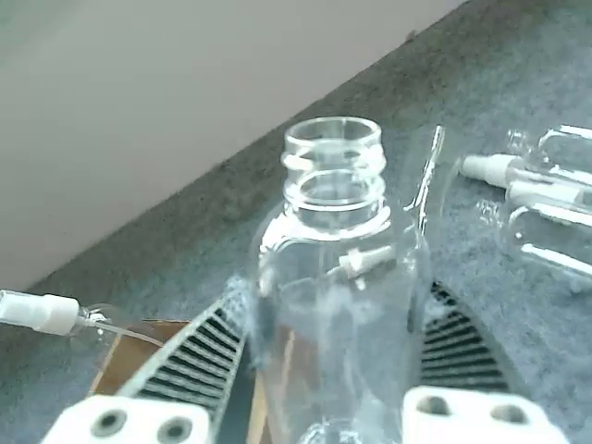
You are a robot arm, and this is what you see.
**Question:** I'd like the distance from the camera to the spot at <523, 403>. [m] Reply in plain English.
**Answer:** In this image, the depth of the spot at <523, 403> is roughly 0.077 m.

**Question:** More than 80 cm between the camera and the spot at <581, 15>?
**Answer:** nope

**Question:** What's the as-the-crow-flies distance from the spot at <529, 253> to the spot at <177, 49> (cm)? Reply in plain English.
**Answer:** Going straight from the spot at <529, 253> to the spot at <177, 49> covers 33.5 cm.

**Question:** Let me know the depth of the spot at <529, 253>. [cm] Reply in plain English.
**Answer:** The distance between the lens and the spot at <529, 253> is 26.7 cm.

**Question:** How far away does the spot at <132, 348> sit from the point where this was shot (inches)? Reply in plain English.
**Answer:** The spot at <132, 348> is at a depth of 12.9 in.

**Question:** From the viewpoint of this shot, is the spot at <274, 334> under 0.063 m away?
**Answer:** nope

